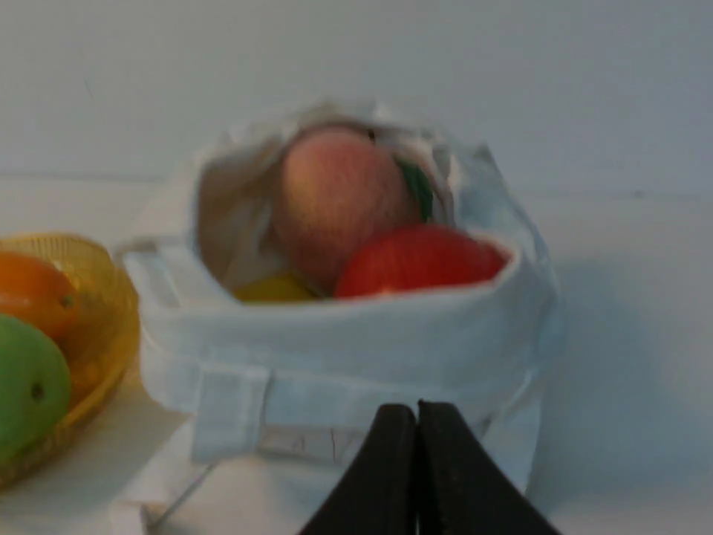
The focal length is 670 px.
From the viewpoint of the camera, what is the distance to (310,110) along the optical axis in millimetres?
346

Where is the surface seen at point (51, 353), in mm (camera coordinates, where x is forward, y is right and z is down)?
(352, -154, 44)

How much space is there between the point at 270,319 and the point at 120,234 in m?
0.362

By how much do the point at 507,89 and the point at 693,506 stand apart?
346 mm

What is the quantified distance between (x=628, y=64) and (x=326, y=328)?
0.396 m

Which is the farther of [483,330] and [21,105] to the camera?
[21,105]

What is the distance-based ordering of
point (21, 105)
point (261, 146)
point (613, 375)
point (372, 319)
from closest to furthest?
point (372, 319) → point (261, 146) → point (613, 375) → point (21, 105)

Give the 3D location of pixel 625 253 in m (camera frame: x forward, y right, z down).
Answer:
(0.495, 0.201, -0.010)

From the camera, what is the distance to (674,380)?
1.231ft

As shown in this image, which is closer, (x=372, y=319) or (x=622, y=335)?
(x=372, y=319)

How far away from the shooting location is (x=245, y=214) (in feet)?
1.047

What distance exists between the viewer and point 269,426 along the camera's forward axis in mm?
250

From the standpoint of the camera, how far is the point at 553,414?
35.9cm

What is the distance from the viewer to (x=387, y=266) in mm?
267

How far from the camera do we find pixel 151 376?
10.04 inches

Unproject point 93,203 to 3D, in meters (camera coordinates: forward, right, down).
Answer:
(0.615, -0.233, -0.056)

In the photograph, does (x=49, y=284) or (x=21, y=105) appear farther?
(x=21, y=105)

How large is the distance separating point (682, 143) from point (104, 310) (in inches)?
17.95

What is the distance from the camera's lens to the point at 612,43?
505mm

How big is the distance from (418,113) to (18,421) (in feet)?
1.218

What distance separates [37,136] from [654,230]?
0.540 m

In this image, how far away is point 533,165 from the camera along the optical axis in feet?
1.871

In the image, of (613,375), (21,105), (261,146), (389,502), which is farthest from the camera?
(21,105)
